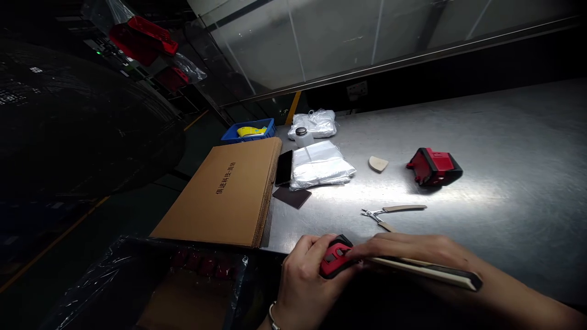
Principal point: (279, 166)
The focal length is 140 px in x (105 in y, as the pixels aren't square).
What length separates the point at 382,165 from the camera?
40.4 centimetres

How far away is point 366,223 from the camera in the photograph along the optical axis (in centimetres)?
33.0

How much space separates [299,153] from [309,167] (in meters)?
0.09

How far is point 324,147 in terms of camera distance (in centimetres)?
49.4

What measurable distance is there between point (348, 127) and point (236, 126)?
559mm

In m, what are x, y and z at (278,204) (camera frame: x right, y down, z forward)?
(-0.003, 0.150, 0.432)

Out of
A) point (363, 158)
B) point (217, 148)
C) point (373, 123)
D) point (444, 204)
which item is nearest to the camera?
point (444, 204)

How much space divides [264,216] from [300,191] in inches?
5.48

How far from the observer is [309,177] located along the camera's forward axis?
0.43m

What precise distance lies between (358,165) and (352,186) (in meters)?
0.10

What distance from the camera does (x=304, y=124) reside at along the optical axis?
1.969ft

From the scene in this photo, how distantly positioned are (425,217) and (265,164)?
44.0 cm

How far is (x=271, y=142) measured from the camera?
0.58m

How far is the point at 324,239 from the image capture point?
217 mm

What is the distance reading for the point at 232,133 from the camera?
2.489 ft

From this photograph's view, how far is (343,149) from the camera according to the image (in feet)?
1.67

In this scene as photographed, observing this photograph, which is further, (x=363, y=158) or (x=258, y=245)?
(x=363, y=158)

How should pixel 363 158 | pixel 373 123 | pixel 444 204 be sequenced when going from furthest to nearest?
pixel 373 123 > pixel 363 158 > pixel 444 204

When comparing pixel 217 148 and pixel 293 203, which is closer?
pixel 293 203

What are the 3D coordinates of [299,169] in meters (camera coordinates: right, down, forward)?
(0.066, 0.013, 0.457)

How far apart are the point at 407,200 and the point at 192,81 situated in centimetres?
88.2

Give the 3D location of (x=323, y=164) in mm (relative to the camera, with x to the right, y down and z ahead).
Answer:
(136, -9, 447)

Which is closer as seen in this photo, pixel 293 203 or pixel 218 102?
pixel 293 203
